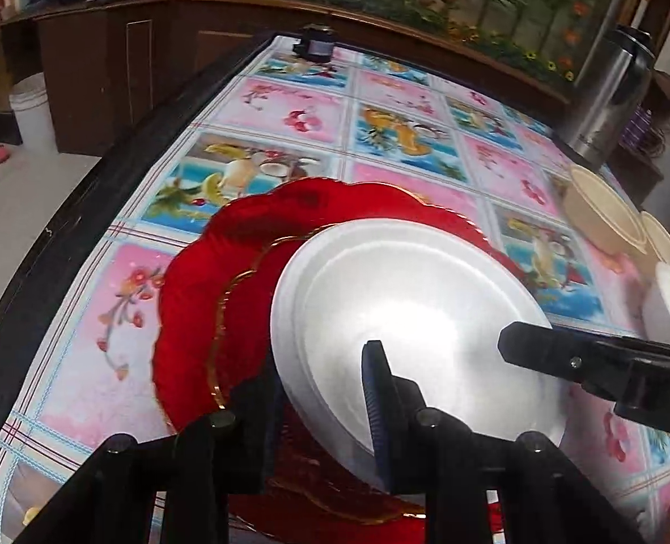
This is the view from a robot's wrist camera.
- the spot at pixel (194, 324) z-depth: 6 inches.
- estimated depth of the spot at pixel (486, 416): 6 inches.
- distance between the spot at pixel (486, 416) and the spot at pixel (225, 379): 5 inches.
